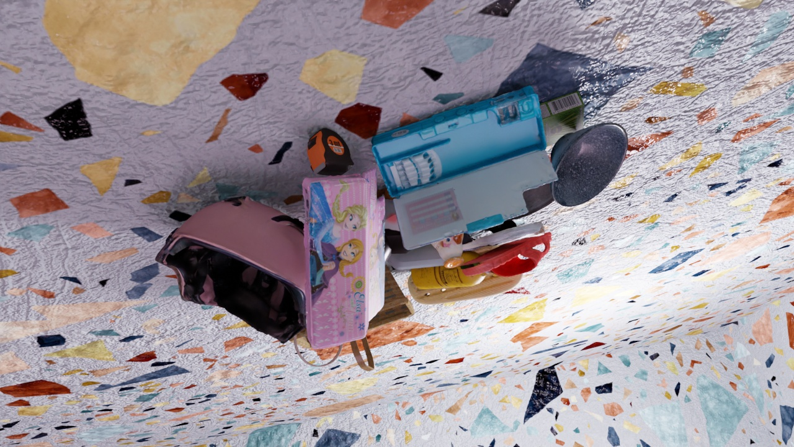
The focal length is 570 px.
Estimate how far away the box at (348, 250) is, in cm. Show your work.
Endpoints: (342, 175), (347, 342)
Actual size ≈ 22.4 cm
Size in the image = √((347 − 342)² + (342 − 175)²) = 167 px
Depth = focal length × actual size / size in the image = 570 × 22.4 / 167 = 76.5 cm
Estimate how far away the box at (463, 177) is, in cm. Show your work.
Endpoints: (387, 189), (546, 141)
Actual size ≈ 22.7 cm
Size in the image = √((546 − 387)² + (189 − 141)²) = 166 px
Depth = focal length × actual size / size in the image = 570 × 22.7 / 166 = 77.9 cm
